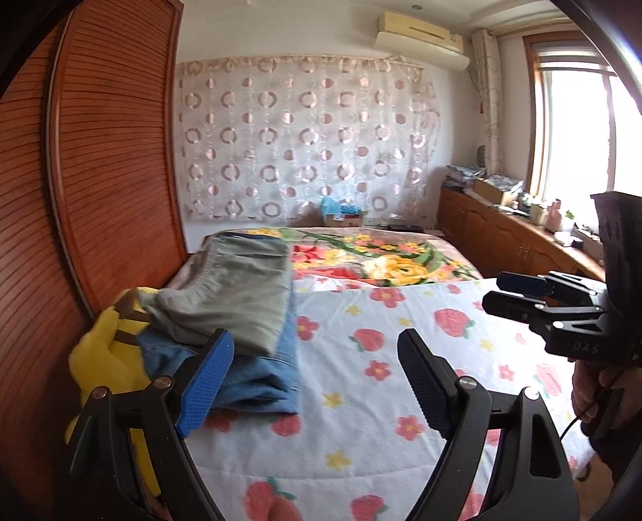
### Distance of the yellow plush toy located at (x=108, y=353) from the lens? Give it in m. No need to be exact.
0.34

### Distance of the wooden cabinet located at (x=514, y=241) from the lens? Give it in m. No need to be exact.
1.30

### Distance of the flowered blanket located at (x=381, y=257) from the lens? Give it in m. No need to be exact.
1.24

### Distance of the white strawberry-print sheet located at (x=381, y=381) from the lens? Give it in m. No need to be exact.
0.29

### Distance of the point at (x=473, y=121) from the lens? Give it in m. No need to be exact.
1.77

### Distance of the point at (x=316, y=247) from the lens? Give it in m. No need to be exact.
1.31

